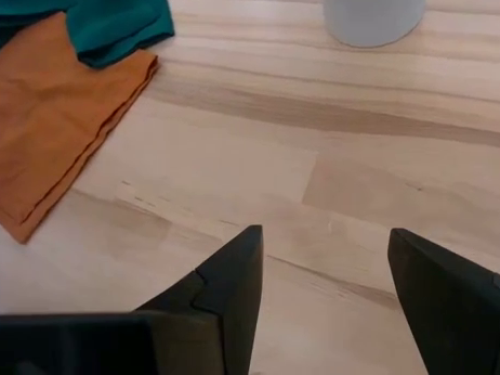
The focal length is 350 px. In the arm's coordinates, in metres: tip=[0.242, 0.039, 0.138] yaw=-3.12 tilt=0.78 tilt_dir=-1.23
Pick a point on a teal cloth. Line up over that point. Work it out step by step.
Teal cloth: pixel (119, 21)
Where the gripper would land: (367, 287)
Error right in the image ≈ -0.262 m
Error up in the image ≈ 0.307 m
Image right, in the arm's axes = (cos(yaw), sin(yaw)) = (cos(-3.12), sin(-3.12)) = (-1.000, -0.022)
Image up, in the arm's axes = (-sin(yaw), cos(yaw)) = (0.022, -1.000)
Move = error right × image right + error up × image up = -0.262 × (-1.000, -0.022) + 0.307 × (0.022, -1.000) = (0.269, -0.301) m
Target = tip + move = (0.242, 0.039) + (0.269, -0.301) = (0.511, -0.262) m
Length of the move = √(0.269² + (-0.301)²) = 0.404 m
Lined up before moving (within 0.02 m)? 0.404 ≥ 0.02, so no
